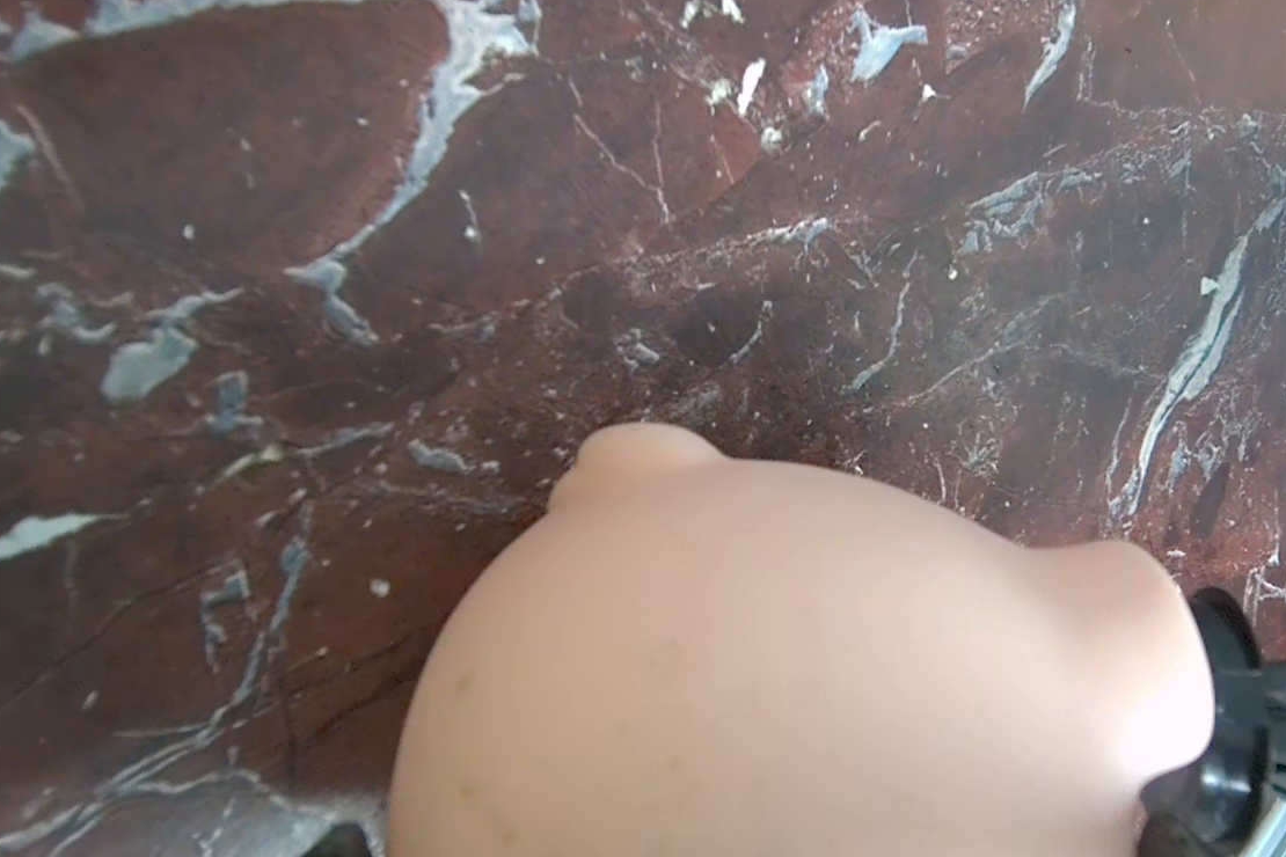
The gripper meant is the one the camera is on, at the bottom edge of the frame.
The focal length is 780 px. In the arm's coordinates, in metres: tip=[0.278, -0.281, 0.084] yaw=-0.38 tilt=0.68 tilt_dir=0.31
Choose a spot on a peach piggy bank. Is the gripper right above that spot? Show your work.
Peach piggy bank: at (794, 727)
Where the gripper would land: (749, 850)
Offset right in the picture ≈ -0.004 m
Offset up in the picture ≈ 0.021 m
Picture right, in the arm's axes = (cos(yaw), sin(yaw)) = (cos(-0.38), sin(-0.38)) = (0.929, -0.371)
Picture up, in the arm's axes = (-sin(yaw), cos(yaw)) = (0.371, 0.929)
Move = offset right × picture right + offset up × picture up = -0.004 × (0.929, -0.371) + 0.021 × (0.371, 0.929) = (0.004, 0.021) m
New position = tip + move = (0.278, -0.281) + (0.004, 0.021) = (0.282, -0.260) m
Distance to move = √(0.004² + 0.021²) = 0.021 m
Lined up (within 0.02 m)? 0.021 ≥ 0.02, so no
